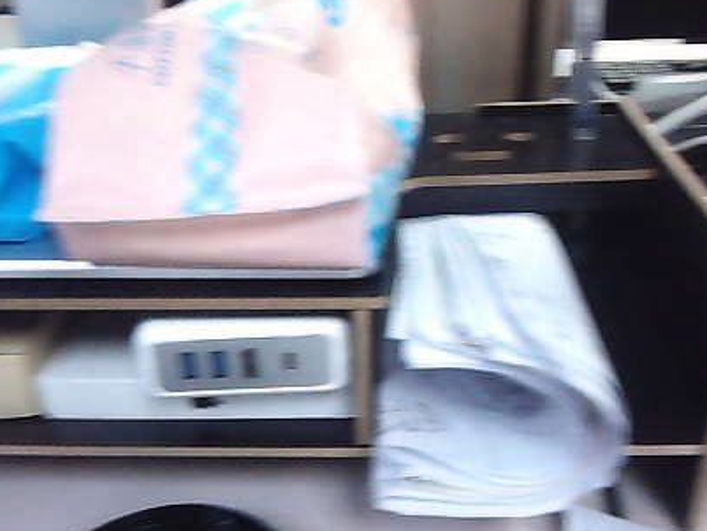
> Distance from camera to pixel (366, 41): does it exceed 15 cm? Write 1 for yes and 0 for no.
1
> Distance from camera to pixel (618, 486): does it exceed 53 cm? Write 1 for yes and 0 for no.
0
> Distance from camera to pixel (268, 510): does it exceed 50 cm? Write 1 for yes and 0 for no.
0
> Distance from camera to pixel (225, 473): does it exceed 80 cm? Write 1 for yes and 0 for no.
0
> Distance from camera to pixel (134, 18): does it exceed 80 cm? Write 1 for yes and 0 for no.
0
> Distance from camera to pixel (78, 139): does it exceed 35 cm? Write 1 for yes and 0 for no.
0
